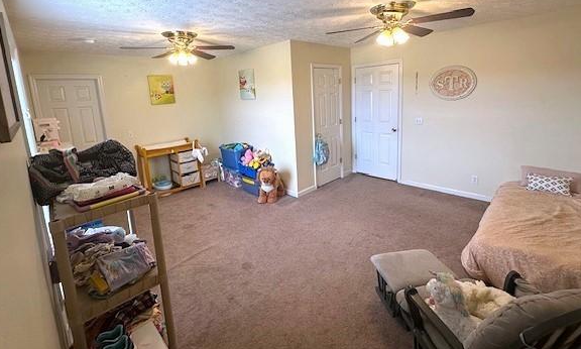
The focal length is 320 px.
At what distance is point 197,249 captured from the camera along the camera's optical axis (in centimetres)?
342

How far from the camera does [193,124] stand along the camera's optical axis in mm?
5918

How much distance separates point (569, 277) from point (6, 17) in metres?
4.45

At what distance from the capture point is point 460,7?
122 inches

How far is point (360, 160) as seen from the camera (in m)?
5.88

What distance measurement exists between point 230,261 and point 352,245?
1258 mm

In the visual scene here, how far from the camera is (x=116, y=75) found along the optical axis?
4.95 m

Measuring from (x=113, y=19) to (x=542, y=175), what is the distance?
4700 millimetres

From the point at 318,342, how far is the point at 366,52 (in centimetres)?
451

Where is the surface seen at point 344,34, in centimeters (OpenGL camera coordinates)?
(68, 177, -417)

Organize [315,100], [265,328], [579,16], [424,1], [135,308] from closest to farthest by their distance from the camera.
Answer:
[135,308] < [265,328] < [424,1] < [579,16] < [315,100]

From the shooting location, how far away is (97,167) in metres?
1.62

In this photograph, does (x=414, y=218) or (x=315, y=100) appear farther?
(x=315, y=100)

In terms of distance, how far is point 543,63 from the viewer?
12.3 feet

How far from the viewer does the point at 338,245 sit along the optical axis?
133 inches

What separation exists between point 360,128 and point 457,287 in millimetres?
4308

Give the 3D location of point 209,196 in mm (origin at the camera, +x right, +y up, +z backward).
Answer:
(-1312, -351, -5195)

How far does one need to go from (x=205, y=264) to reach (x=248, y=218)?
117cm

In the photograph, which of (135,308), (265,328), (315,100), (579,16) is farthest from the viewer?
(315,100)

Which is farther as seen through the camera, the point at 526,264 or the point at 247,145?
the point at 247,145

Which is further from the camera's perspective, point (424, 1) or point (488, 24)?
point (488, 24)

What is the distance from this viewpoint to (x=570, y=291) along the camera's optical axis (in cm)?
125

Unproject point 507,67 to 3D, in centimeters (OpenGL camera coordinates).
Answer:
(260, 128, -398)
